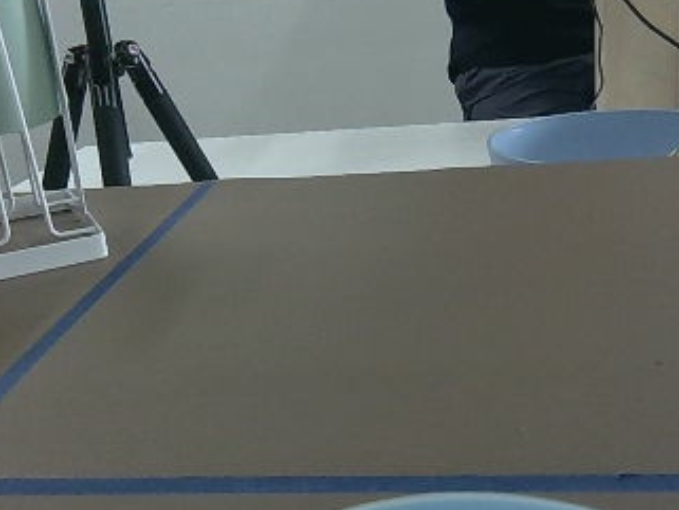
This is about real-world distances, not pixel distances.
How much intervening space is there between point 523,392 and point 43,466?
0.171m

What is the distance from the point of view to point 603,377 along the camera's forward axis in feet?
1.187

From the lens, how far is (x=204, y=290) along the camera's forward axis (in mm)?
487

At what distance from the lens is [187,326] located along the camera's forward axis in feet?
1.456

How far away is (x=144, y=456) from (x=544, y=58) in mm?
1328

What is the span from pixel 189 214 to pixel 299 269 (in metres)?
0.145

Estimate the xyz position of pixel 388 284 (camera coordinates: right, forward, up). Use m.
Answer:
(0.023, 0.474, -0.014)

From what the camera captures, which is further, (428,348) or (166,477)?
(428,348)

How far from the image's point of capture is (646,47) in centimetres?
118.4

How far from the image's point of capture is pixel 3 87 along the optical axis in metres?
0.547

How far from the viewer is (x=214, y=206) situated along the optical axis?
63.7 centimetres

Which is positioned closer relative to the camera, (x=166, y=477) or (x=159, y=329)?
(x=166, y=477)

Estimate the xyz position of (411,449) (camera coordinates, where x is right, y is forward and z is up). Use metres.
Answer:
(0.024, 0.325, -0.065)

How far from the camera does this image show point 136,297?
0.489 meters

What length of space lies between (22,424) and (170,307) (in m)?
0.115

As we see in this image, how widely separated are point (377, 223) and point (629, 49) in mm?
738

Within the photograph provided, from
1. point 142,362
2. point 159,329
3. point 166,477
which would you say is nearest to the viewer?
point 166,477

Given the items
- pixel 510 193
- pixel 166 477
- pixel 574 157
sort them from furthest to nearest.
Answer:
pixel 574 157, pixel 510 193, pixel 166 477

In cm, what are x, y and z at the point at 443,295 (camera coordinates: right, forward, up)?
(4.8, 45.5, -1.9)

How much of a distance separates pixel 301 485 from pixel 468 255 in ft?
0.726

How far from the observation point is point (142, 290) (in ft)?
1.624

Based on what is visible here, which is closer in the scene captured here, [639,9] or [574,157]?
[574,157]

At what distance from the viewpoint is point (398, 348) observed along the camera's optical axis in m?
0.403
